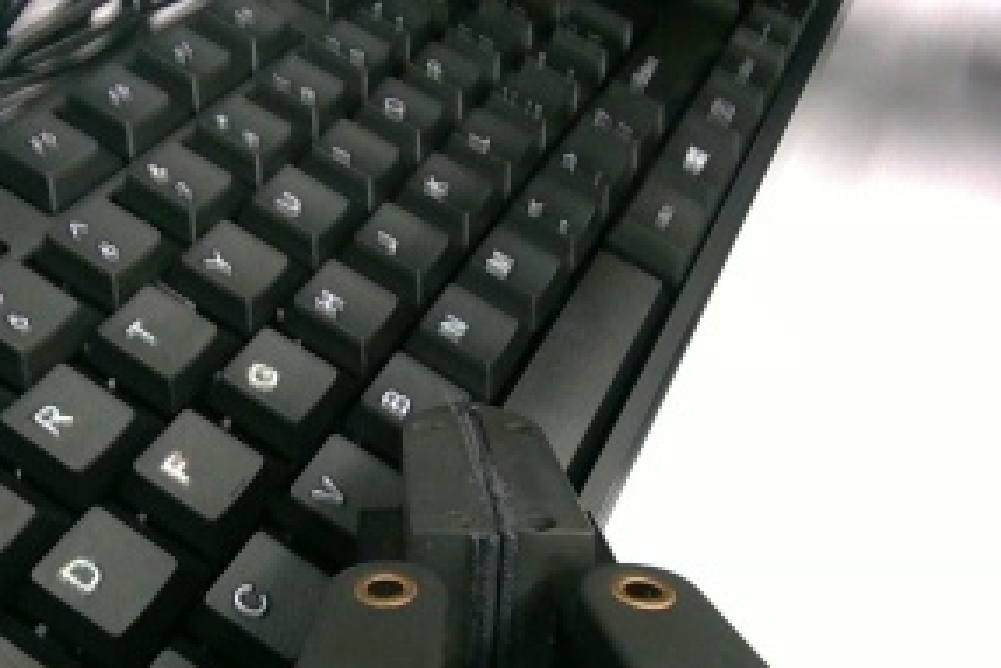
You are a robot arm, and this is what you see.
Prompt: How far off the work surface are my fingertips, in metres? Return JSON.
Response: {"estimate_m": 0.018}

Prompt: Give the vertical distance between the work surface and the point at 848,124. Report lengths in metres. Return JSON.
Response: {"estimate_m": 0.000}

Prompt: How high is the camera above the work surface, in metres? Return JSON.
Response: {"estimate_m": 0.112}

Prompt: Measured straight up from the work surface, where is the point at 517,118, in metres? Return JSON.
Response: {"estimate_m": 0.019}

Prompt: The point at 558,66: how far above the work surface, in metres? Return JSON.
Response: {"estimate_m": 0.018}

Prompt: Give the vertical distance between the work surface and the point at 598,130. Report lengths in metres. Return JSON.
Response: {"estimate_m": 0.019}

